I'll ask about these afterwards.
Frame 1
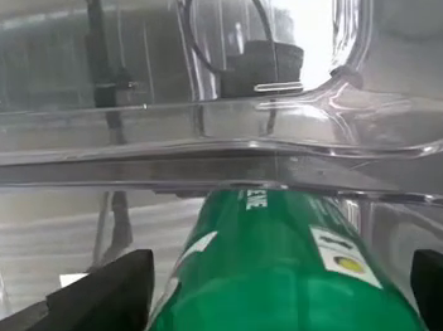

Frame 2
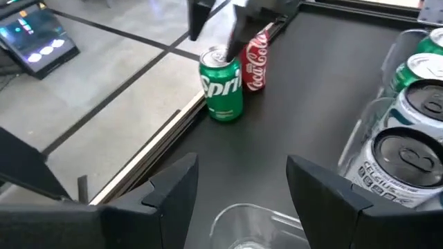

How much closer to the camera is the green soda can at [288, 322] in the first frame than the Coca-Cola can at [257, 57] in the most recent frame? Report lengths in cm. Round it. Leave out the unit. 34
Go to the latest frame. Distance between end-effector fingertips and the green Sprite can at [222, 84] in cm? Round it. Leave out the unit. 26
